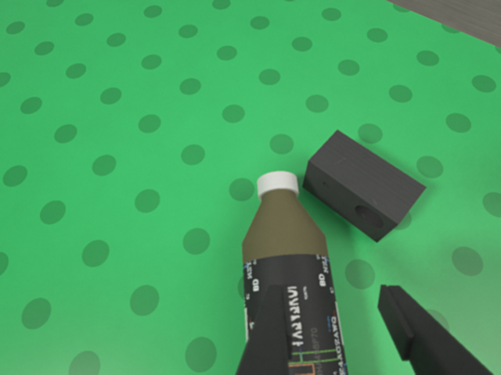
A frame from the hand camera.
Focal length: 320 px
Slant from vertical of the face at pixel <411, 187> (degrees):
90
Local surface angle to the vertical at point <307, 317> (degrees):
77
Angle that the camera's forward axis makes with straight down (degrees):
25
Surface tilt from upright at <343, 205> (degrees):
0
